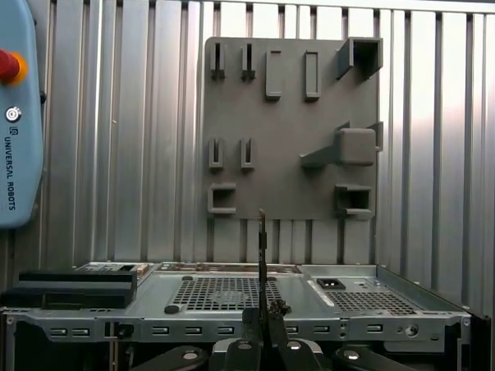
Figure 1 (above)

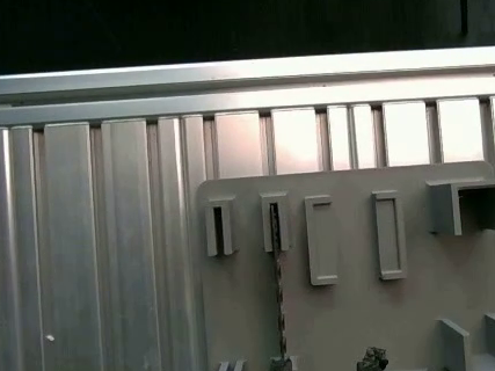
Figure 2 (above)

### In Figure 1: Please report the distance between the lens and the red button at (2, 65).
12.7 inches

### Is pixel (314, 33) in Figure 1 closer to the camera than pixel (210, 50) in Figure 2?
yes

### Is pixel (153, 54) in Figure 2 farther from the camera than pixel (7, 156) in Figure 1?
yes

